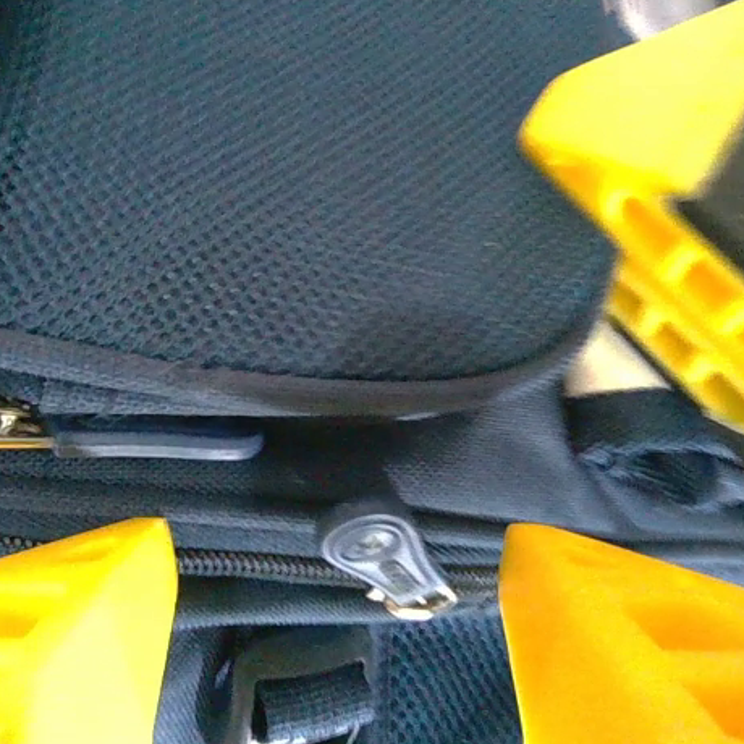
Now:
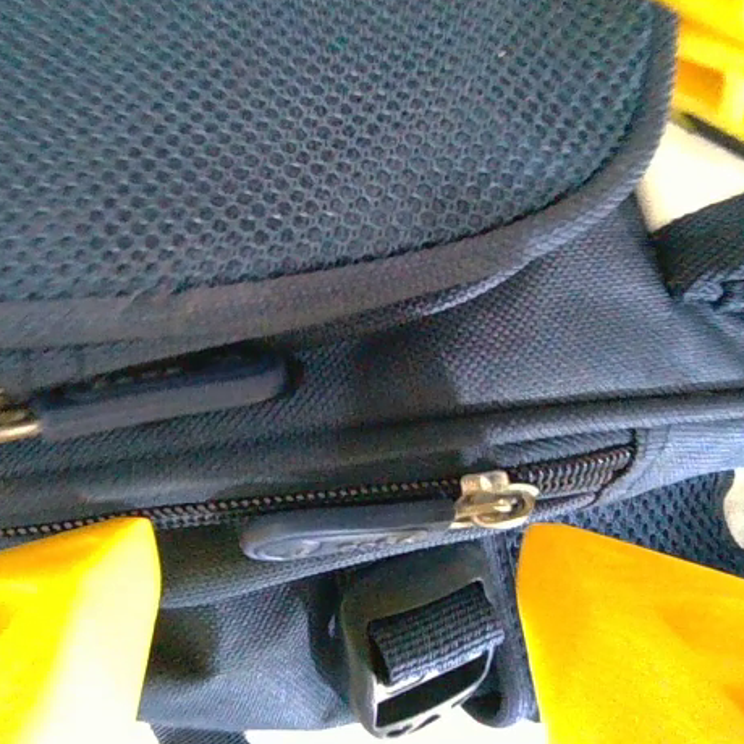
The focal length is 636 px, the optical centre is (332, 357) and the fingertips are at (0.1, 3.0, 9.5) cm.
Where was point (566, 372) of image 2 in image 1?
[484, 495]
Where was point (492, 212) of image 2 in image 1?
[455, 364]
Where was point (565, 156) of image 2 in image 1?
[517, 334]
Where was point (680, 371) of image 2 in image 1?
[568, 514]
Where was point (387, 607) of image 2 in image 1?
[277, 669]
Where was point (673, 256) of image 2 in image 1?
[580, 422]
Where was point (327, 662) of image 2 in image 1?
[207, 711]
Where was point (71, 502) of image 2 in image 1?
[38, 508]
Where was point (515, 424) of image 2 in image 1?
[435, 528]
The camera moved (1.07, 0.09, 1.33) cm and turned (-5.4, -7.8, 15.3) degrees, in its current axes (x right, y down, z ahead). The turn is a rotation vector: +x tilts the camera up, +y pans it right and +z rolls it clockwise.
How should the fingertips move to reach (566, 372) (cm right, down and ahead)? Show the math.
In image 1: (484, 495)
Lens distortion: small
Without the rotation = (484, 495) rotated by (5.4, 7.8, -15.3) degrees = (600, 381)
Disparity in x = 600 − 566 = 34 px
Pixels from centre = 600 − 332 = 268 px
Depth = (focal length × move right − pixels from centre × move ahead) / disparity = (636 × 1.07 − 268 × 1.33) / 34 = (680.52 − 356.44) / 34 = 324.08 / 34 = 9.5 cm
Right of the camera = (x − centre x) × depth / focal length = (566 − 332) × 9.5 / 636 = 3.5 cm
Down from the camera = (y − centre y) × depth / focal length = (372 − 357) × 9.5 / 636 = 0.2 cm
From the fingertips = (right, down, depth) − fingertips = (3.5, 0.2, 9.5) − (0.1, 3.0, 9.5) = (3.4, -2.8, 0.0) cm
Between the fingers? no
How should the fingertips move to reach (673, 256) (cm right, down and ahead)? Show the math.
In image 1: (580, 422)
Lens distortion: too large to triangulate
Depth by eye ≈ 10.1 cm
Right of the camera = (x − centre x) × depth / focal length = (673 − 332) × 10.1 / 636 = 5.4 cm
Down from the camera = (y − centre y) × depth / focal length = (256 − 357) × 10.1 / 636 = -1.6 cm
From the fingertips = (right, down, depth) − fingertips = (5.4, -1.6, 10.1) − (0.1, 3.0, 9.5) = (5.3, -4.6, 0.6) cm
Between the fingers? no
